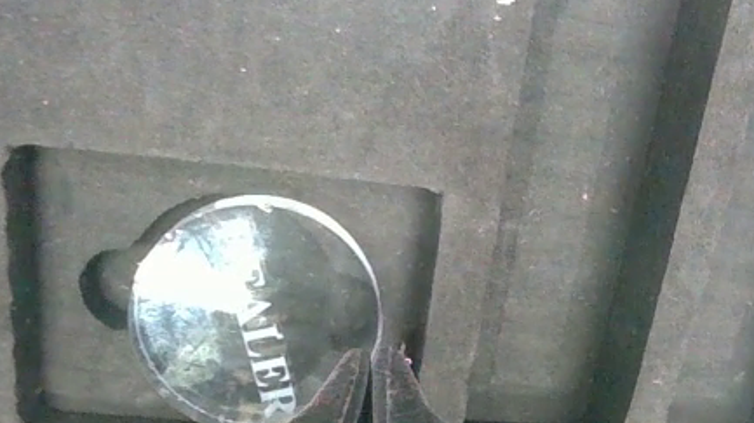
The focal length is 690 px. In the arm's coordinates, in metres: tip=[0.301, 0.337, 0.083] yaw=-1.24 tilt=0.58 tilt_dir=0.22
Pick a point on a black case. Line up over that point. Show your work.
Black case: at (634, 187)
Where the gripper would land: (373, 338)
Error right in the picture ≈ 0.067 m
Error up in the picture ≈ 0.033 m
Picture right, in the arm's axes = (cos(yaw), sin(yaw)) = (cos(-1.24), sin(-1.24)) = (0.325, -0.946)
Picture up, in the arm's axes = (-sin(yaw), cos(yaw)) = (0.946, 0.325)
Move = error right × picture right + error up × picture up = 0.067 × (0.325, -0.946) + 0.033 × (0.946, 0.325) = (0.053, -0.053) m
New position = tip + move = (0.301, 0.337) + (0.053, -0.053) = (0.354, 0.284) m
Length of the move = √(0.053² + (-0.053)²) = 0.075 m
Lined up before the move (within 0.02 m)? 0.075 ≥ 0.02, so no
